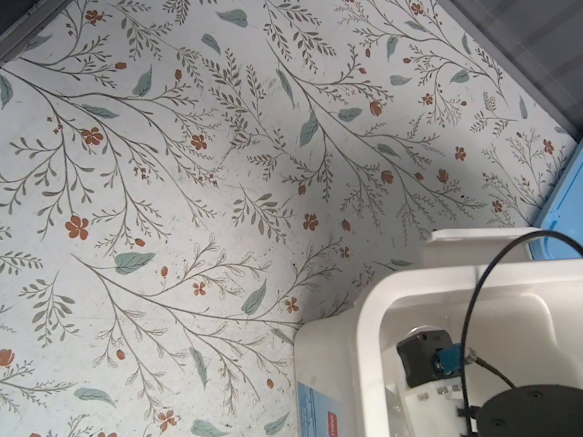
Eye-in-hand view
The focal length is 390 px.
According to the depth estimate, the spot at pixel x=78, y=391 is 292 millimetres from the camera.
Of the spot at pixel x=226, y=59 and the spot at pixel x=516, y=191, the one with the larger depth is the spot at pixel x=516, y=191.
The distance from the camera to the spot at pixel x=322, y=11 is 455 millimetres.
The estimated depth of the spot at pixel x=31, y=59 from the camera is 339 millimetres.
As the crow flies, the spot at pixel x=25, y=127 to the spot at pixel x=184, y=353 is 220 millimetres.
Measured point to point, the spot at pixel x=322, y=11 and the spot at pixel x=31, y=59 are 294 millimetres apart.
